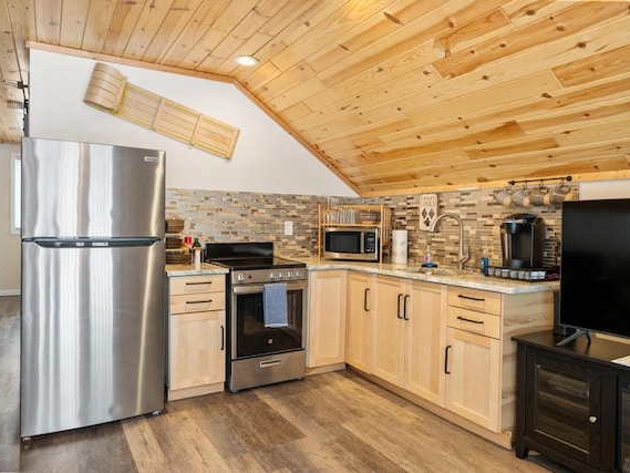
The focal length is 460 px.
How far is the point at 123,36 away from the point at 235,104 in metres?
1.10

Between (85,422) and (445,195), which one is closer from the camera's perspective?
(85,422)

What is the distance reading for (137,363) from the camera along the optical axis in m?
2.94

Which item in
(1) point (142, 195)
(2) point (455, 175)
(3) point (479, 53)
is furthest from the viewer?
(2) point (455, 175)

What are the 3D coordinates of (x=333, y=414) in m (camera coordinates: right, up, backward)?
(0.12, -1.16, -3.03)

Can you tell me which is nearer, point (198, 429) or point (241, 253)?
point (198, 429)

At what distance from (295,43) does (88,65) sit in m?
1.58

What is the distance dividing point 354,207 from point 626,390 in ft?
8.85

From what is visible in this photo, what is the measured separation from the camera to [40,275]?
264cm

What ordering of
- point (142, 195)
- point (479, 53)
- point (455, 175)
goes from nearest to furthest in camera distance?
point (479, 53) < point (142, 195) < point (455, 175)

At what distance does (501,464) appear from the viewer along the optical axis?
94.9 inches

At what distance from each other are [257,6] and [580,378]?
8.46 ft

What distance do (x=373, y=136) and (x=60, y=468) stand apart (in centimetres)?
292

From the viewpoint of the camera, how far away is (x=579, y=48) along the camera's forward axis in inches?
82.1

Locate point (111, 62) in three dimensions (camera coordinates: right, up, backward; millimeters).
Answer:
(-1528, 1305, -3524)

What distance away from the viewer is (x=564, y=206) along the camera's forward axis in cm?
245

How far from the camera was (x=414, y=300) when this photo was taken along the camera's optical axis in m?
3.16

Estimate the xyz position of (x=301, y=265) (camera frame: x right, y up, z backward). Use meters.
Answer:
(-0.10, -0.22, -3.63)

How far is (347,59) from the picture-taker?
2994 millimetres

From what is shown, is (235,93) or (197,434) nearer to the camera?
(197,434)

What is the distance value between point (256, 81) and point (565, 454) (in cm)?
332

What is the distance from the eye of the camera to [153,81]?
12.1ft

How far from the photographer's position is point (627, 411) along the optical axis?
2037 millimetres
